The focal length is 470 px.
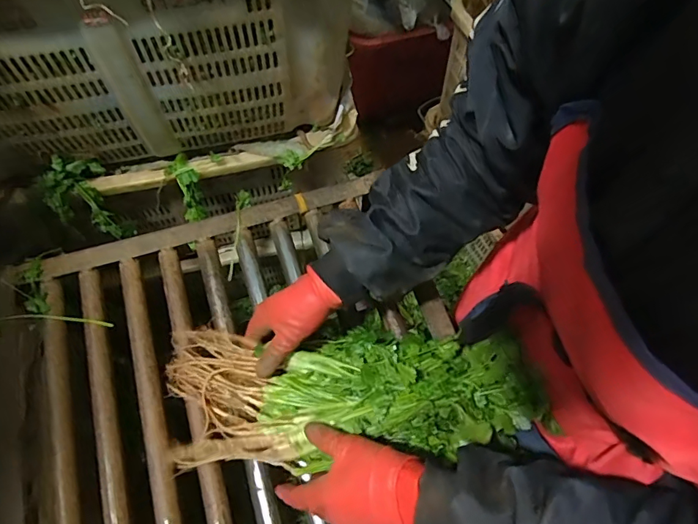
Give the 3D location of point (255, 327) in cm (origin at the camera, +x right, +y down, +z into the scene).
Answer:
(-9.4, 6.6, 46.5)

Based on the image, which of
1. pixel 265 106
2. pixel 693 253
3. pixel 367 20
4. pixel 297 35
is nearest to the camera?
pixel 693 253

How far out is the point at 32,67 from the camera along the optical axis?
0.536 m

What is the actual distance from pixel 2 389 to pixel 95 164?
0.444m

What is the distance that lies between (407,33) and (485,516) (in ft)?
4.299

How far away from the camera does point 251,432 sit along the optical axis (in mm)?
447

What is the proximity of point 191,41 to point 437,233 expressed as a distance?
38.9 centimetres

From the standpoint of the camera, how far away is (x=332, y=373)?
0.461 meters

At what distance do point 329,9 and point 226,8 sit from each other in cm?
13.4

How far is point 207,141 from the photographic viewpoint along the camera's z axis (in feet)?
2.436

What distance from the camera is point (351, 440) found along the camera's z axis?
0.386m

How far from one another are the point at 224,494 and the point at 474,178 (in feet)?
1.274

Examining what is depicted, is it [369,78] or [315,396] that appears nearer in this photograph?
[315,396]

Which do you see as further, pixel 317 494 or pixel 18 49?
pixel 18 49

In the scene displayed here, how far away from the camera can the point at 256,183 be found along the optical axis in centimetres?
85.5

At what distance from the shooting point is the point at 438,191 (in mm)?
407

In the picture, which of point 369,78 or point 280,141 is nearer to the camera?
point 280,141

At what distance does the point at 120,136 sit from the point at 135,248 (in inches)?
8.49

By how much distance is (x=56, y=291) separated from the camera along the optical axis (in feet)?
1.795

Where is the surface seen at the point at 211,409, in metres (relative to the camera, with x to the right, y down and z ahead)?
(-0.143, 0.154, 0.482)

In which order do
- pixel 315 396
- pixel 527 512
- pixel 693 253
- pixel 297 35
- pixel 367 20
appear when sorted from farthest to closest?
pixel 367 20
pixel 297 35
pixel 315 396
pixel 527 512
pixel 693 253

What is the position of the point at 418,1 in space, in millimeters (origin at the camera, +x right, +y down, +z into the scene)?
(189, -718, 1286)

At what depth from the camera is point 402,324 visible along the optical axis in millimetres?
539
